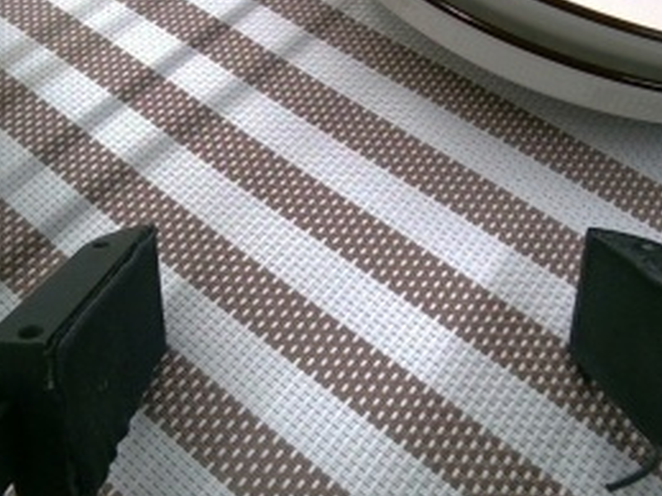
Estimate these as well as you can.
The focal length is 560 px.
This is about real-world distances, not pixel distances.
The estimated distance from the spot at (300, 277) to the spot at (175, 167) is 4 cm.
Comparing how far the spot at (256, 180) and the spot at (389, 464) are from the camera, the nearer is the spot at (389, 464).
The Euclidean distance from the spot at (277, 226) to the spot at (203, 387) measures 3 cm.
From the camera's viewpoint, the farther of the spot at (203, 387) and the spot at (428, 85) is the spot at (428, 85).
